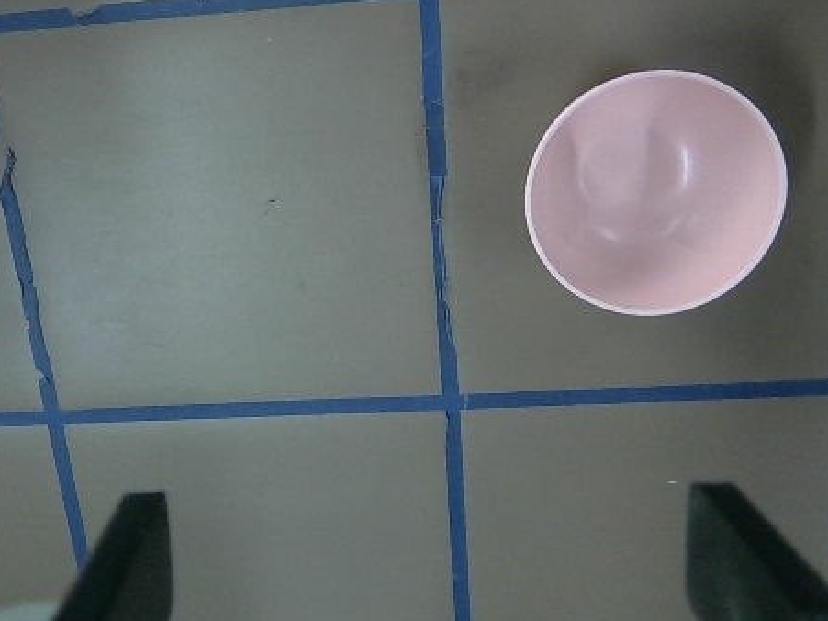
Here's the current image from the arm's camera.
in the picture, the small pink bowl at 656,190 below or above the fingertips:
Above.
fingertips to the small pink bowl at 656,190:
14 centimetres to the right, 3 centimetres up, 29 centimetres forward.
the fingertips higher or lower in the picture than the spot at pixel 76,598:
Higher.
